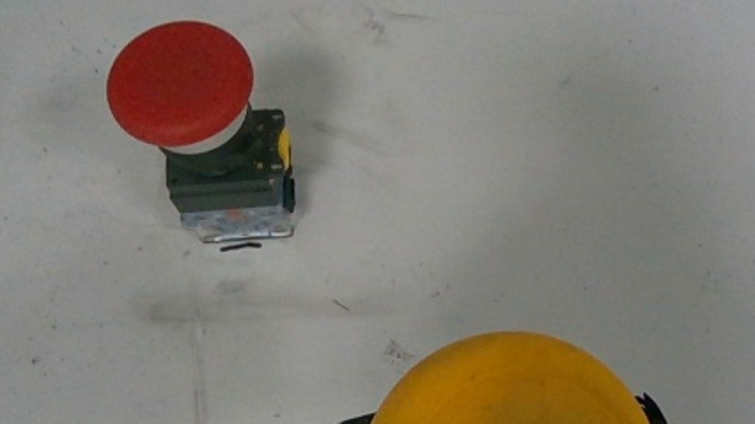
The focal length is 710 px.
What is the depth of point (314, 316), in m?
0.237
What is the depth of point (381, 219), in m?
0.250
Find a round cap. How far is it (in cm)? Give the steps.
Location: (179, 84)
Endpoints: (110, 107), (249, 60)
Size in the image = √((249 − 110)² + (107 − 60)²) = 147 px
Actual size ≈ 3.8 cm
Depth = focal length × actual size ÷ size in the image = 710 × 3.8 ÷ 147 = 18.4 cm
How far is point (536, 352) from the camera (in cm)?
8.6
